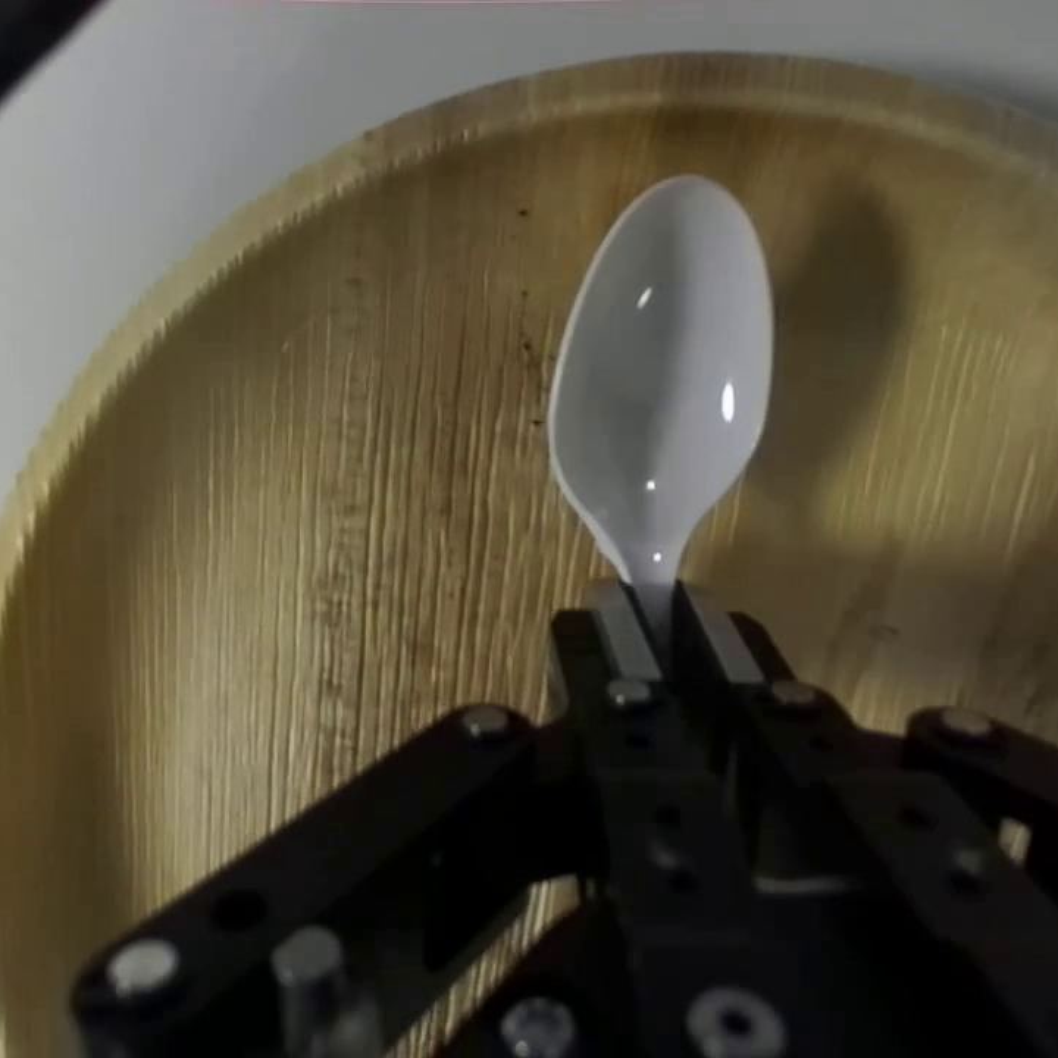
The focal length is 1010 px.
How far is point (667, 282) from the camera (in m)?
0.167
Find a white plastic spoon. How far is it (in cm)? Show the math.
Pixel: (667, 353)
Edges: (604, 556), (727, 190)
Size in pixels = √((727 - 604)² + (556 - 190)²) = 386 px
True size ≈ 6.3 cm
Distance from the camera = focal length × true size / size in pixels = 1010 × 6.3 / 386 = 16.5 cm
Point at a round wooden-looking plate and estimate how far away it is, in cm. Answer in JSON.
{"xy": [232, 516], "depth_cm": 19.6}
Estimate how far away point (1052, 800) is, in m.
0.105
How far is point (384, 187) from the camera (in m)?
0.172
